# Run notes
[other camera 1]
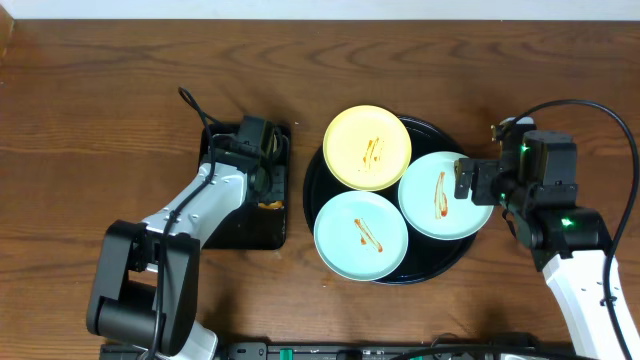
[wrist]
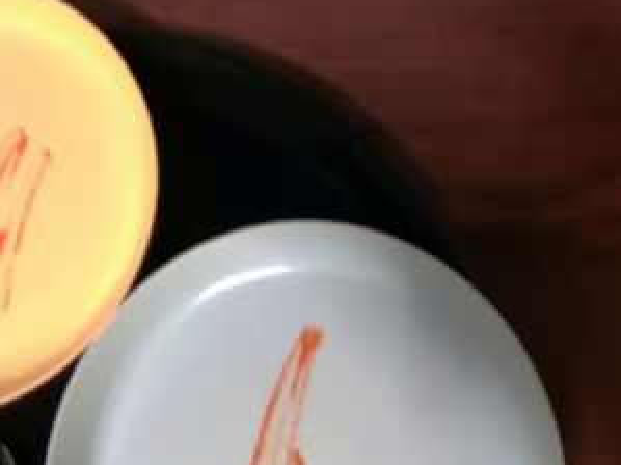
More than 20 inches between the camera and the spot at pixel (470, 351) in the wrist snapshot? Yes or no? no
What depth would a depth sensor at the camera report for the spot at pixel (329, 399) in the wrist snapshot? around 10.0 inches
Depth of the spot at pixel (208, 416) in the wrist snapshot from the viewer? around 10.2 inches
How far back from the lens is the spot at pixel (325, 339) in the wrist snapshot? around 10.2 inches
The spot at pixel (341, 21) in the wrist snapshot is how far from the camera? around 12.5 inches
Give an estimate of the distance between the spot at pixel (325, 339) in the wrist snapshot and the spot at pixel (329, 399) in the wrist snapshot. around 0.9 inches
